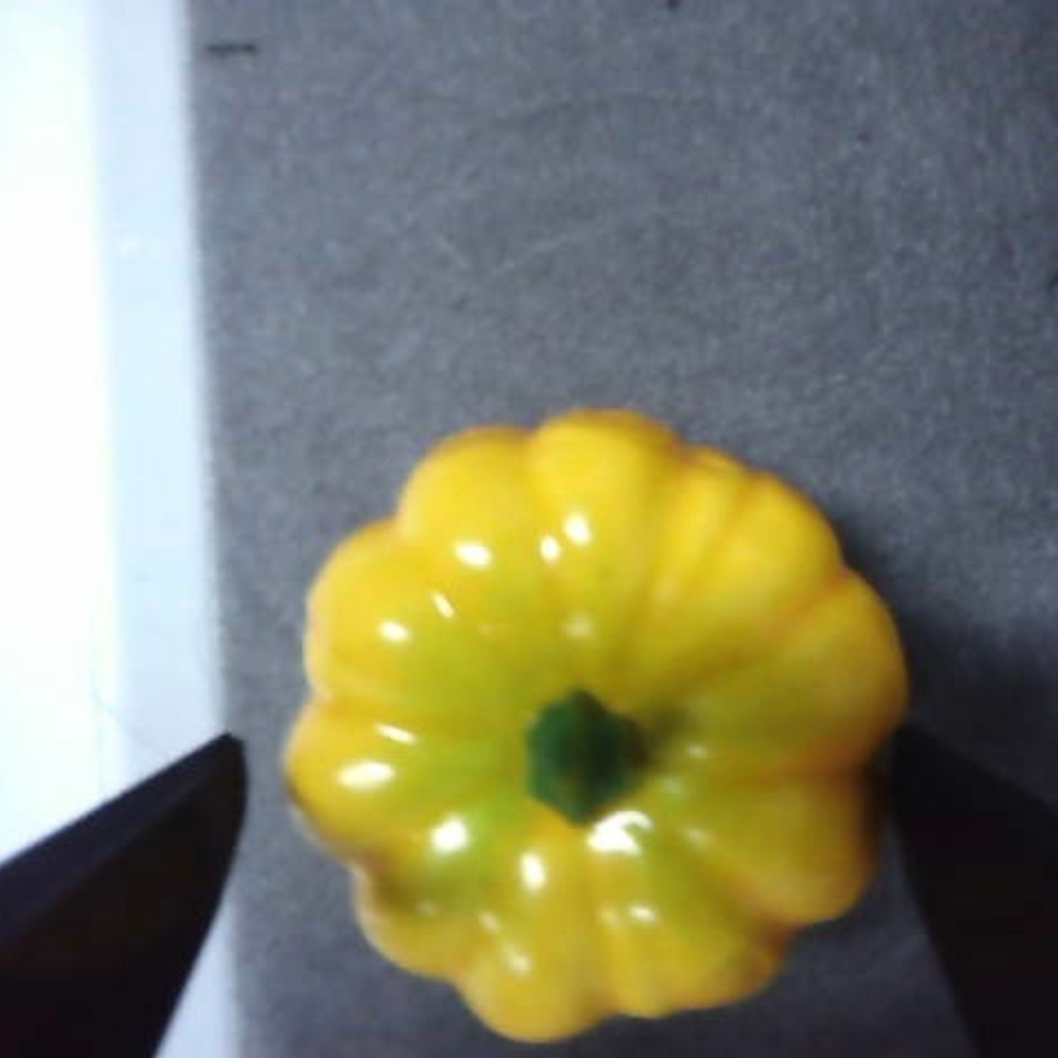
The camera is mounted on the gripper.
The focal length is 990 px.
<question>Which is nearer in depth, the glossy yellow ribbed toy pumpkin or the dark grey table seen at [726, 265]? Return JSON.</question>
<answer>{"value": "glossy yellow ribbed toy pumpkin"}</answer>
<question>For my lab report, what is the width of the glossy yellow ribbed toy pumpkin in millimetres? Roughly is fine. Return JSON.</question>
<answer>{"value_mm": 72}</answer>
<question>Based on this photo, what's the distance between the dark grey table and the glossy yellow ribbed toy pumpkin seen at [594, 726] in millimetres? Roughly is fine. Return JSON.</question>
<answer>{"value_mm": 89}</answer>
